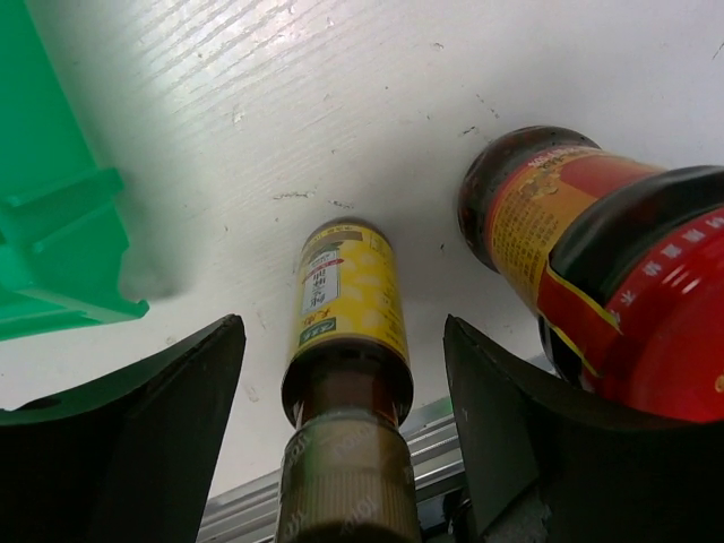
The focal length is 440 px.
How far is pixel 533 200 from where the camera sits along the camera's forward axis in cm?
13.5

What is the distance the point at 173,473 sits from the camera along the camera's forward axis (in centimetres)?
9.4

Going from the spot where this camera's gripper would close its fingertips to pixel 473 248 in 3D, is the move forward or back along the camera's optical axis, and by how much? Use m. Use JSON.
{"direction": "forward", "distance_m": 0.044}

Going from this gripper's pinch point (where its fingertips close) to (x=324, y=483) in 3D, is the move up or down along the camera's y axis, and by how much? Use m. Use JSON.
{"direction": "down", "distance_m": 0.021}

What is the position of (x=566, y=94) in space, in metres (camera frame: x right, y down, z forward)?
(0.088, -0.079, 0.189)

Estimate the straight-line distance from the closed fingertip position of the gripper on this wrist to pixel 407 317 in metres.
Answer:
0.087

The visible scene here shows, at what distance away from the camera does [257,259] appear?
0.215 meters

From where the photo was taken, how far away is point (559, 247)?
0.109 m

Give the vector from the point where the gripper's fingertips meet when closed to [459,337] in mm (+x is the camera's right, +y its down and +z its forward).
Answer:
(34, 1, -22)

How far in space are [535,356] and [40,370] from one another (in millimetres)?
271

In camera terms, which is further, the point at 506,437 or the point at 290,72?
the point at 290,72

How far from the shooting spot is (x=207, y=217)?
206 mm

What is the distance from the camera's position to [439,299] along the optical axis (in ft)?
0.748

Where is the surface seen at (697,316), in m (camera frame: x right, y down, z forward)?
(0.059, 0.007, 0.077)

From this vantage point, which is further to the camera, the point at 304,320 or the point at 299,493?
the point at 304,320

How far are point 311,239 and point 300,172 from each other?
3.1cm

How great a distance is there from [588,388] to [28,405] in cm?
10.5

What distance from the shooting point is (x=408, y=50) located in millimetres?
180

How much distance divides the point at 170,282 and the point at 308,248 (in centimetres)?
7.9

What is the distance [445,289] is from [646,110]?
0.120 metres

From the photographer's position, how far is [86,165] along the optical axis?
183 millimetres

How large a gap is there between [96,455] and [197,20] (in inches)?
6.64

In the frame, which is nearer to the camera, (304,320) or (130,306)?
(304,320)

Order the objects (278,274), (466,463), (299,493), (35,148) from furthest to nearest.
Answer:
(278,274)
(35,148)
(466,463)
(299,493)

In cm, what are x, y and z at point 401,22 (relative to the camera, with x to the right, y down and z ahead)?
(1.5, -10.2, 17.6)

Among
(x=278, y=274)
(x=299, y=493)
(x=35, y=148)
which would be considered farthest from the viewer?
(x=278, y=274)

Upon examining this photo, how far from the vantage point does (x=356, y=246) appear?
0.570 ft
